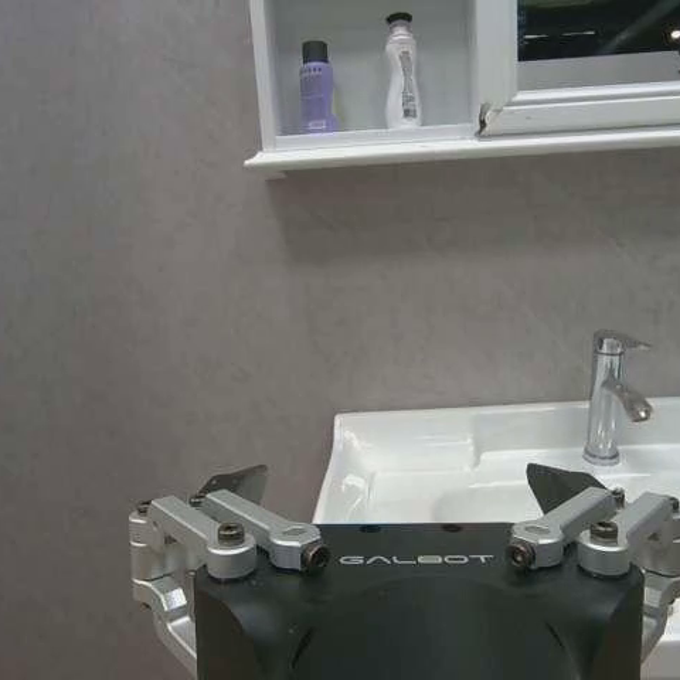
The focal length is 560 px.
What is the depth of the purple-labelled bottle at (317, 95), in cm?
71.4
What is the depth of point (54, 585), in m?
0.98
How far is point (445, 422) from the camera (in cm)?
86.2
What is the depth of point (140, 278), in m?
0.86
